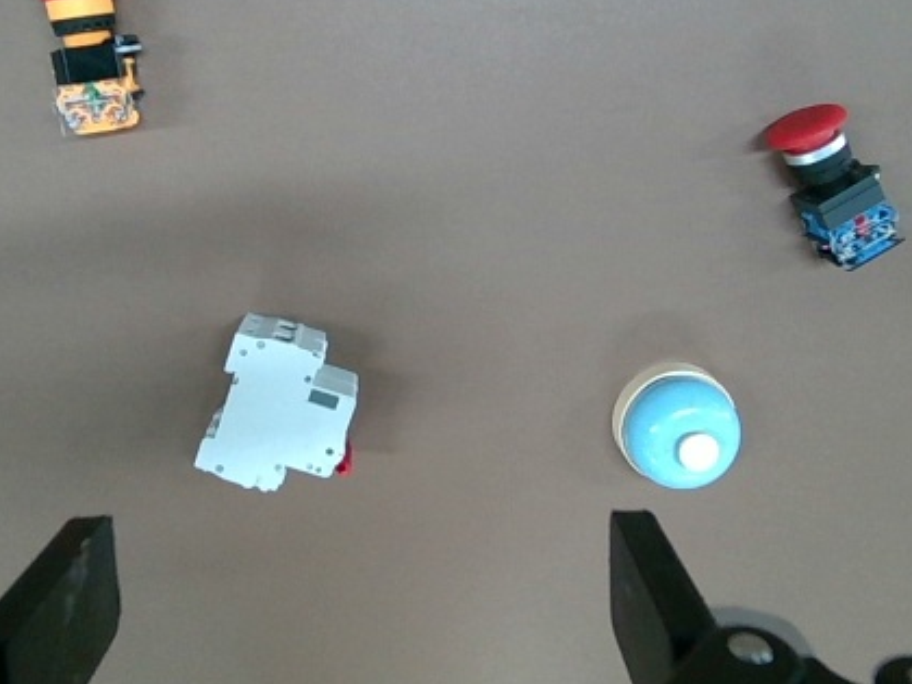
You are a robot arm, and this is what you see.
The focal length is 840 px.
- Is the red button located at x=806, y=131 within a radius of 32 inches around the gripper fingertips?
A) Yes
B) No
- A) Yes
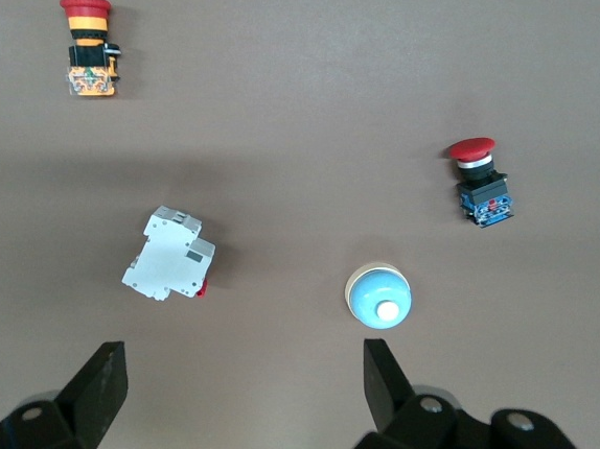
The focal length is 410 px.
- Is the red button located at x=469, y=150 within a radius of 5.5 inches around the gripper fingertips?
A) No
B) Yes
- A) No
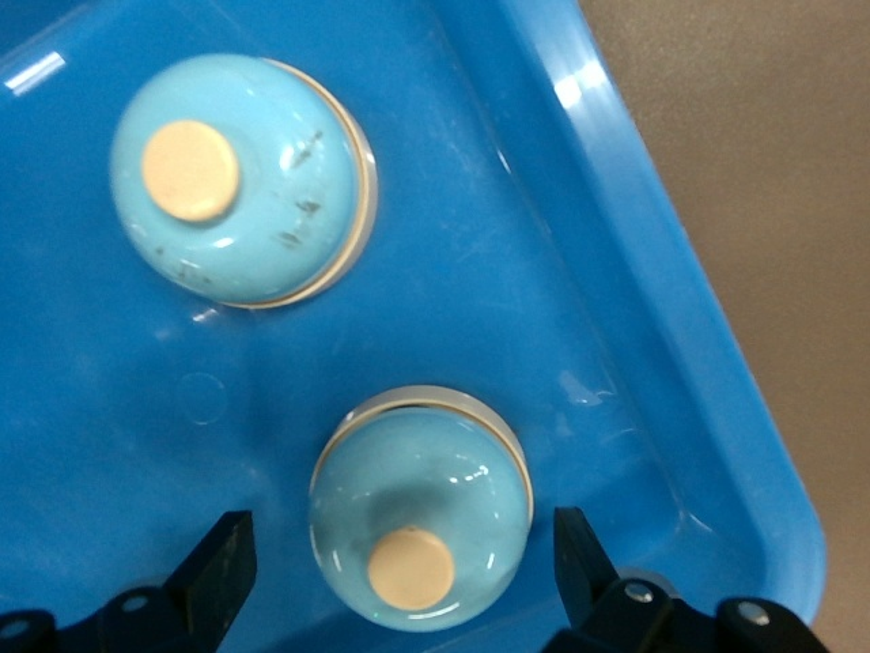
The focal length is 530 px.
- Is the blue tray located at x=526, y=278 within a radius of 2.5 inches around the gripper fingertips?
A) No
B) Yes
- A) No
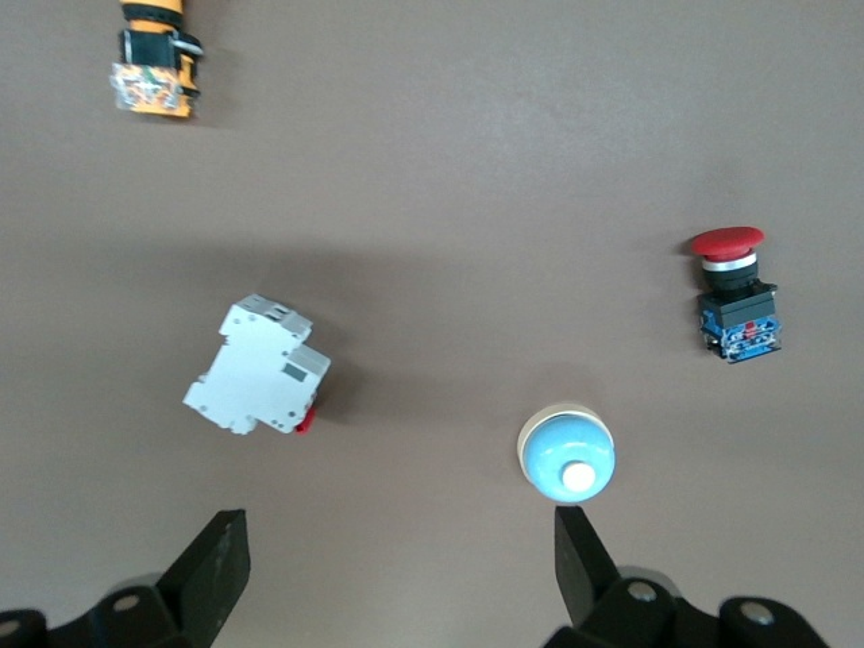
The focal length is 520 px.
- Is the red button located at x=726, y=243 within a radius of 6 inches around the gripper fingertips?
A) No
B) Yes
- A) No
